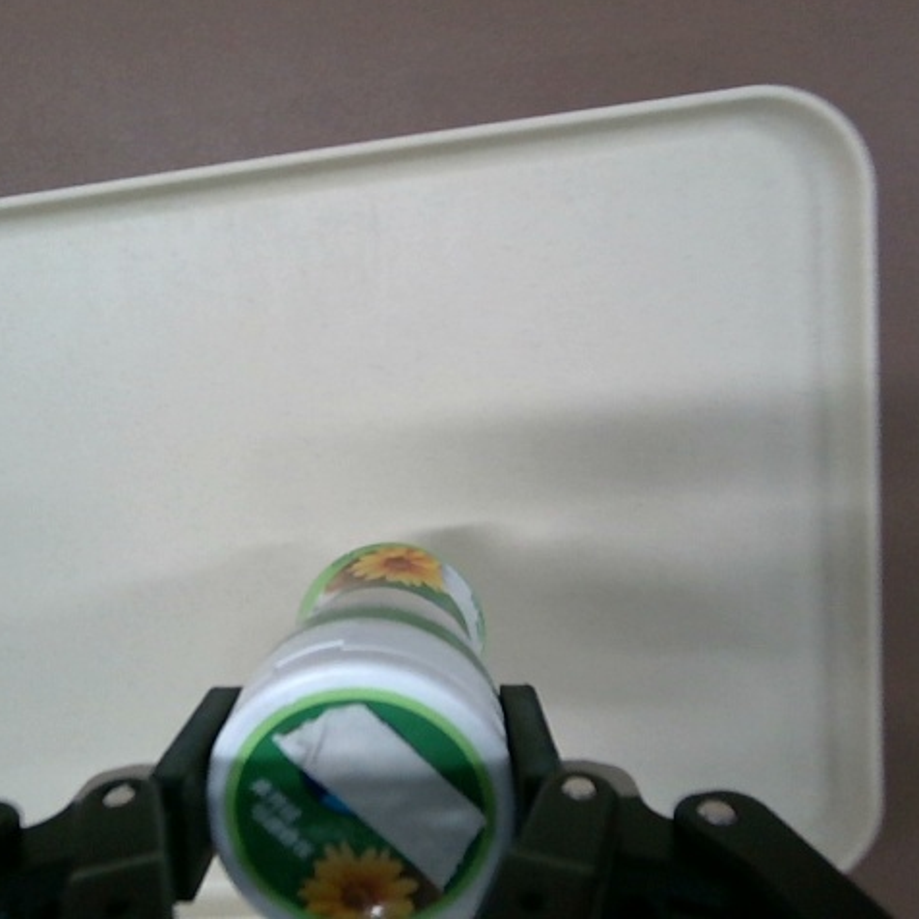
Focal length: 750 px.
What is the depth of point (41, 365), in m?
0.255
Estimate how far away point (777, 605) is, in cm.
25.3
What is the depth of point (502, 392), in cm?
24.6
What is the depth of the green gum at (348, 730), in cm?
12.7
